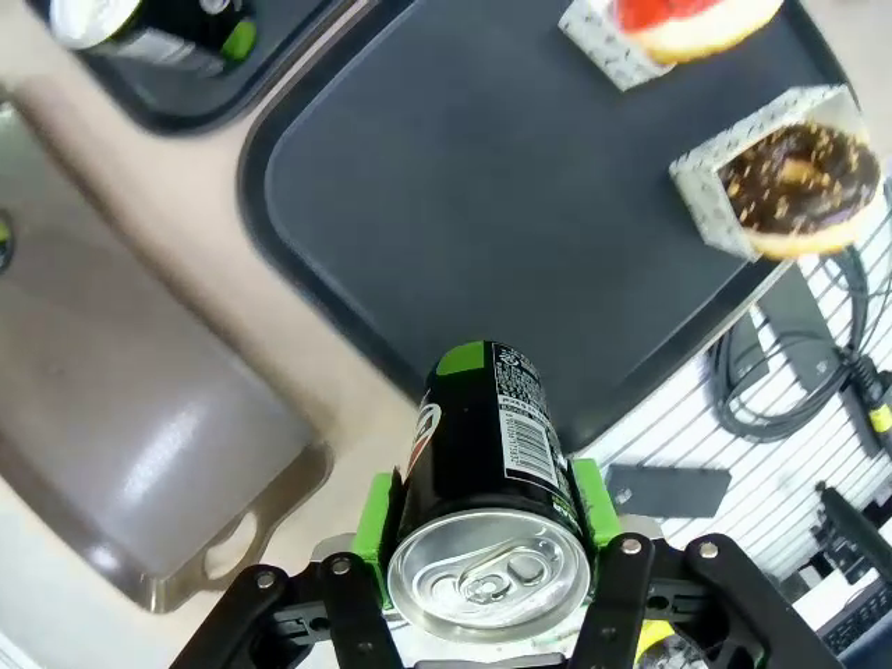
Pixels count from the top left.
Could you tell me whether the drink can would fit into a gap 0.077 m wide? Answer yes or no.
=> Yes.
